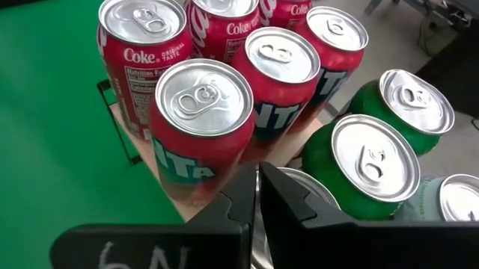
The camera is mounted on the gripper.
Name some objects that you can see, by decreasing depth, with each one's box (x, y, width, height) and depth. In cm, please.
1. wooden board: [110, 104, 213, 117], 26.8 cm
2. black metal bracket: [97, 79, 46, 86], 22.7 cm
3. red soda can: [289, 7, 79, 125], 18.6 cm
4. red soda can: [186, 0, 75, 64], 17.4 cm
5. green soda can: [347, 69, 107, 87], 16.2 cm
6. red soda can: [232, 27, 88, 135], 15.7 cm
7. red soda can: [97, 0, 96, 140], 14.1 cm
8. silver can: [394, 174, 85, 47], 13.3 cm
9. green soda can: [302, 114, 118, 106], 12.9 cm
10. red soda can: [150, 59, 104, 145], 12.5 cm

